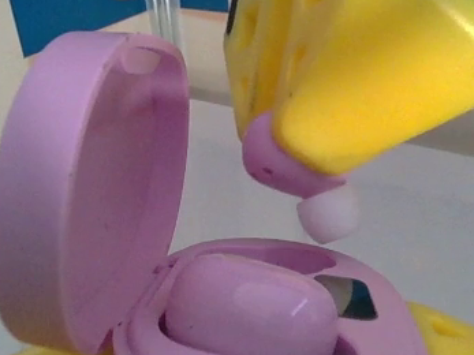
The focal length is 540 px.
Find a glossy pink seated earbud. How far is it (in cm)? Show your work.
Pixel: (261, 314)
Edges: (173, 285), (336, 341)
Apparent span = sqrt((336 - 173)**2 + (341 - 285)**2) = 172 px
Actual span ~ 2.4 cm
Depth = focal length * actual span / apparent span = 540 * 2.4 / 172 = 7.5 cm
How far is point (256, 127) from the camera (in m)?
0.093
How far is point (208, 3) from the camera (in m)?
0.877
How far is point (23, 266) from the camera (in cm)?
6.4
